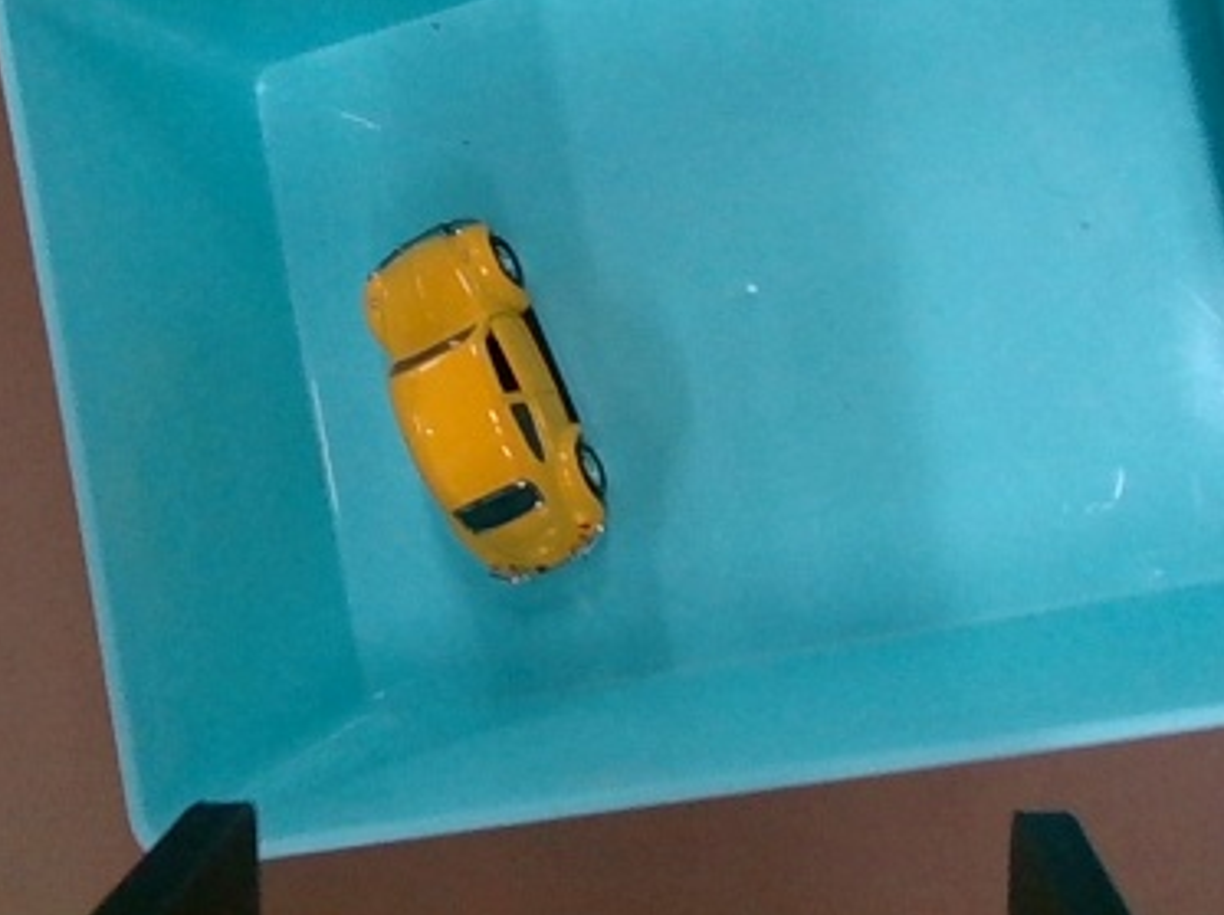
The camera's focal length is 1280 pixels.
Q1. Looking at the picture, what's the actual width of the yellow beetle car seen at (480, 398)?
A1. Approx. 4.8 centimeters.

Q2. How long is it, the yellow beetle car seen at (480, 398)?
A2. Approx. 10.6 centimeters.

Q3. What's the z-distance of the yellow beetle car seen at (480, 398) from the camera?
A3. Approx. 35.6 centimeters.

